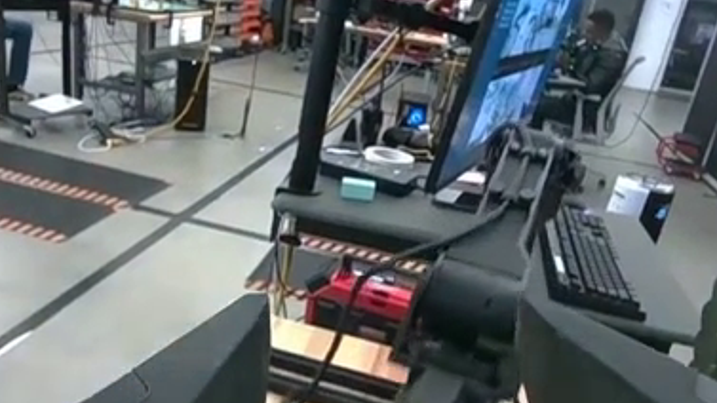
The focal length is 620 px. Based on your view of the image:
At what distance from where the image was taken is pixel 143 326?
2.34 metres

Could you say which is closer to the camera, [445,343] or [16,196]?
[445,343]

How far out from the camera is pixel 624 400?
73 millimetres

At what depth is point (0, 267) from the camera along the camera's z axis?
257.8cm

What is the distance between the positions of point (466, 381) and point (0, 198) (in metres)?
3.40

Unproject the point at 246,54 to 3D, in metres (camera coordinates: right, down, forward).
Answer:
(-1.031, -1.347, 5.634)

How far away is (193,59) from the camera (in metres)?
4.65

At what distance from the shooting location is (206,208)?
3.45m

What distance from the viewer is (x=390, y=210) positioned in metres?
1.12

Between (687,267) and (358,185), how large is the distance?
10.026 ft

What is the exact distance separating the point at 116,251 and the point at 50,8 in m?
2.08

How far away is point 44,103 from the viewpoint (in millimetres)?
4336

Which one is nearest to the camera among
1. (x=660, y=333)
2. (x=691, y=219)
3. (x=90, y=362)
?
(x=660, y=333)

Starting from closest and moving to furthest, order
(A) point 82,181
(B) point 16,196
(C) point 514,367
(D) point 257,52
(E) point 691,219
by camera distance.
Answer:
(C) point 514,367 → (B) point 16,196 → (A) point 82,181 → (E) point 691,219 → (D) point 257,52

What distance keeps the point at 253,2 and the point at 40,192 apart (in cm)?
271.5

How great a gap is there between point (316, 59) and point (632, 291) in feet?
2.21

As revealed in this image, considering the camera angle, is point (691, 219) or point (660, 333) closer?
point (660, 333)

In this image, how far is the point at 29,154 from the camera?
3.77 m

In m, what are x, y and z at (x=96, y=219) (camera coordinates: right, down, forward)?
(-1.343, 0.093, 3.100)

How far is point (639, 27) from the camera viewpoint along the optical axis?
5.13m

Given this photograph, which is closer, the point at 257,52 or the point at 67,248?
the point at 67,248

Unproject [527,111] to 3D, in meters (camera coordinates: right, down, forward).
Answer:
(0.371, -0.198, 1.369)

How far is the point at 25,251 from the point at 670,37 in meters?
4.95
